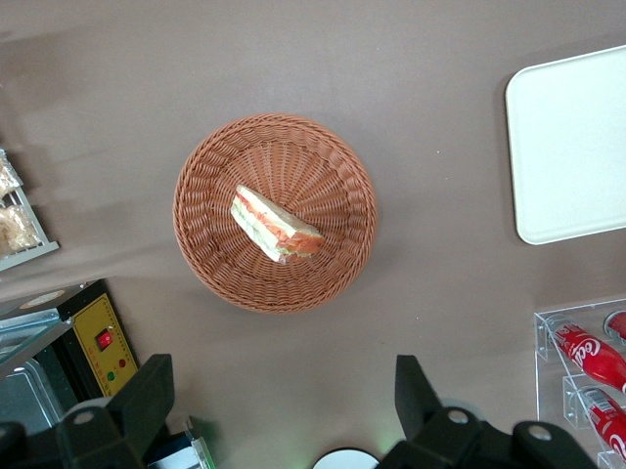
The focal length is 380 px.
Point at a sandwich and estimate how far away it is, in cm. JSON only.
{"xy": [275, 225], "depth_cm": 49.4}
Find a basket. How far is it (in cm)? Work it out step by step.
Location: (201, 249)
Edge pixels: (173, 213), (377, 213)
Size in the image = 377 - 173 = 204 px
Physical size ≈ 29.3 cm
Distance = focal length * physical size / size in the image = 380 * 29.3 / 204 = 54.6 cm
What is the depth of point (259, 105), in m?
0.559
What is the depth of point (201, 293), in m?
0.640
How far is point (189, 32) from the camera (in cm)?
53.6
